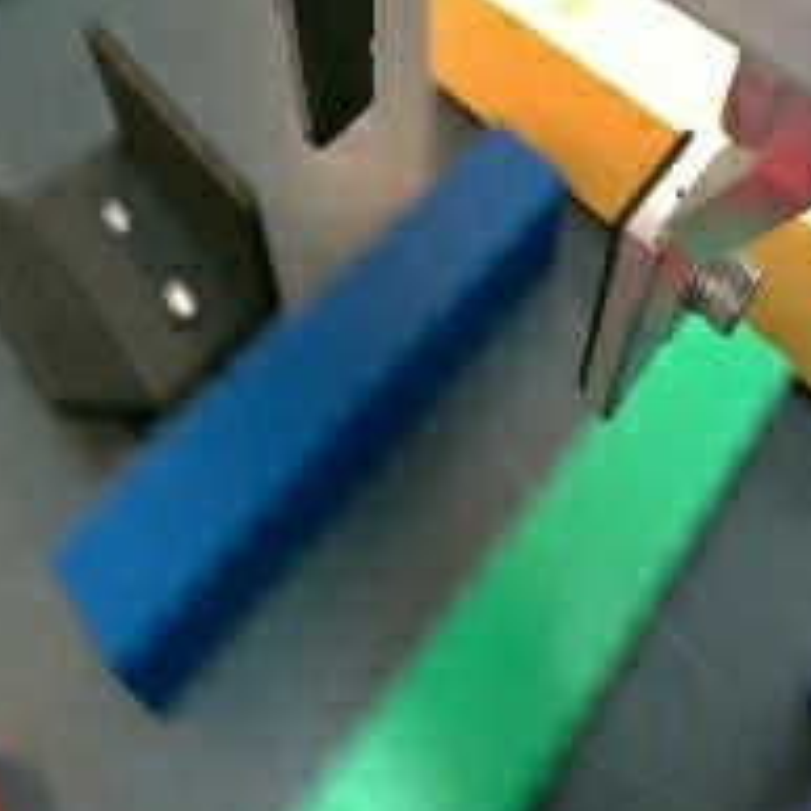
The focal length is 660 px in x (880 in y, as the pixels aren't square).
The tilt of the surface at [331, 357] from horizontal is 0 deg.
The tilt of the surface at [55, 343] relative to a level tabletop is 52 deg.
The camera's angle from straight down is 32 deg.
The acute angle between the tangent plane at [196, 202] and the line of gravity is 5 deg.
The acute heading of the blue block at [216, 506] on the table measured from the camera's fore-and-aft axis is 50 deg.
